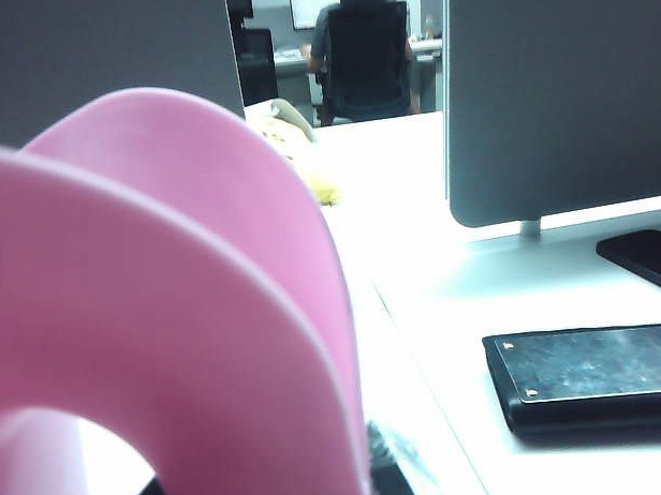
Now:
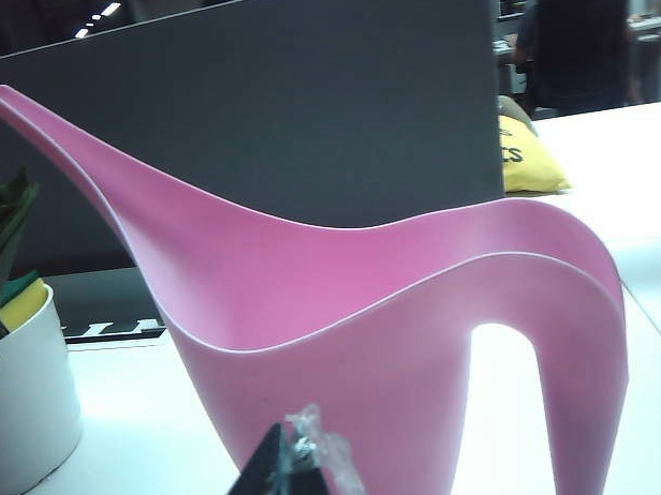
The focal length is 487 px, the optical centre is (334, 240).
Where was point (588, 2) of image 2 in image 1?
[372, 19]
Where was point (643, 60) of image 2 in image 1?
[421, 78]
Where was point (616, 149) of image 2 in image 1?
[388, 157]
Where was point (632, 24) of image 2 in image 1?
[411, 44]
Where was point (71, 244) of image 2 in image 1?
out of view
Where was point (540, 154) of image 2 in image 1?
[311, 161]
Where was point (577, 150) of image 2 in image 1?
[353, 158]
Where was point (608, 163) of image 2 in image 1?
[380, 171]
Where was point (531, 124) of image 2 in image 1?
[310, 130]
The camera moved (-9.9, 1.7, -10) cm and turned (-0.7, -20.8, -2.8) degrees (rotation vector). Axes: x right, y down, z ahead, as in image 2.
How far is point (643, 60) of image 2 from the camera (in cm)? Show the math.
Match in image 1: (421, 78)
Lens distortion: small
Corrected for the turn = (421, 78) rotated by (0.7, 20.8, 2.8) degrees = (637, 56)
Disparity in x = 637 − 643 = -6 px, too small to triangulate
Depth by eye ≈ 321.7 cm
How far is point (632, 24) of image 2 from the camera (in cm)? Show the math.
Match in image 1: (411, 44)
Lens distortion: small
Corrected for the turn = (411, 44) rotated by (0.7, 20.8, 2.8) degrees = (626, 18)
Disparity in x = 626 − 632 = -6 px, too small to triangulate
Depth by eye ≈ 307.5 cm
